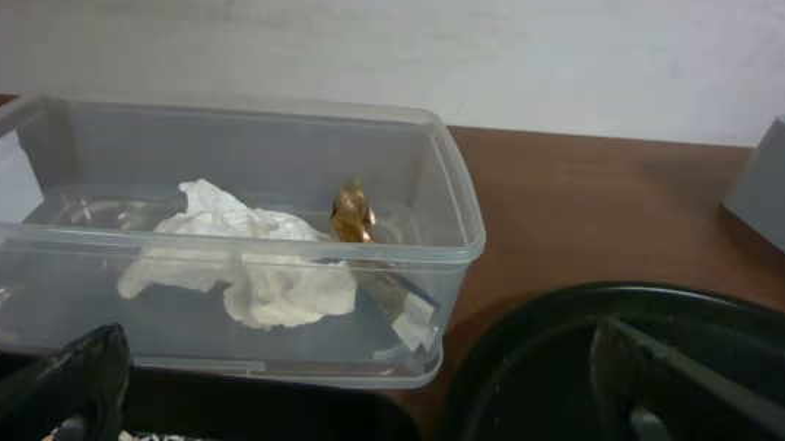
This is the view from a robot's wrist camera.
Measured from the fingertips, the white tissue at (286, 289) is 206 mm away.
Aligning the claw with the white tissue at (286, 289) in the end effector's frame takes 48 mm left and 118 mm down.
